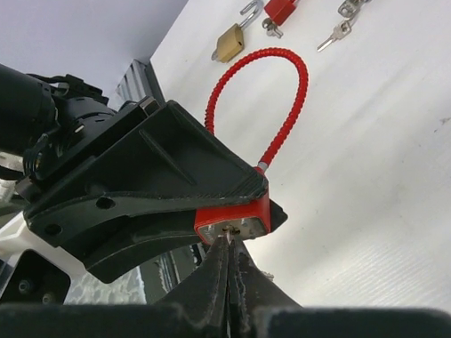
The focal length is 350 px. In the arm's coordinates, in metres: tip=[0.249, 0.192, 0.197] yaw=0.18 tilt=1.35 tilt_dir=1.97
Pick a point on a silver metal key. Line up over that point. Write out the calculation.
Silver metal key: at (342, 29)
Spot straight below the gripper: (403, 290)
Error right in the image: about -0.009 m
Error up in the image: about 0.277 m
Image right, in the arm's axes = (cos(yaw), sin(yaw)) = (cos(0.18), sin(0.18)) = (0.984, 0.179)
Image up, in the arm's axes = (-sin(yaw), cos(yaw)) = (-0.179, 0.984)
Move = error right * image right + error up * image up = -0.009 * (0.984, 0.179) + 0.277 * (-0.179, 0.984) = (-0.058, 0.271) m
Goal = tip + move = (0.249, 0.192) + (-0.058, 0.271) = (0.191, 0.463) m
Distance to move = sqrt((-0.058)^2 + 0.271^2) = 0.277 m
Lined up before moving (within 0.02 m)? 0.277 >= 0.02, so no
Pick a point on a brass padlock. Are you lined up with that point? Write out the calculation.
Brass padlock: at (231, 42)
Spot straight below the gripper: (403, 290)
Error right in the image: about -0.163 m
Error up in the image: about 0.366 m
Image right, in the arm's axes = (cos(yaw), sin(yaw)) = (cos(0.18), sin(0.18)) = (0.984, 0.179)
Image up, in the arm's axes = (-sin(yaw), cos(yaw)) = (-0.179, 0.984)
Move = error right * image right + error up * image up = -0.163 * (0.984, 0.179) + 0.366 * (-0.179, 0.984) = (-0.226, 0.331) m
Goal = tip + move = (0.249, 0.192) + (-0.226, 0.331) = (0.023, 0.523) m
Distance to move = sqrt((-0.226)^2 + 0.331^2) = 0.401 m
Lined up (within 0.02 m)? 0.401 >= 0.02, so no
